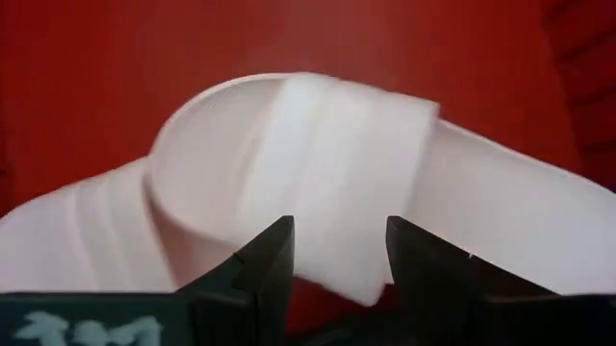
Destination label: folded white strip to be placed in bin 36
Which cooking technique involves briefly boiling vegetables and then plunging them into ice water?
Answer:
Blanching
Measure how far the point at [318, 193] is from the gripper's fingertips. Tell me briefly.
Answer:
2.9 centimeters from the fingertips.
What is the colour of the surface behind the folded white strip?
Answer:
Red
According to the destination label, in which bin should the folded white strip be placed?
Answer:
Bin 36
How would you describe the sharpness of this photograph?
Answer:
The image is soft and somewhat blurred, with little fine detail visible.
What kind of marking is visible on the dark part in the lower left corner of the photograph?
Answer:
Pale, blurred marks resembling lettering
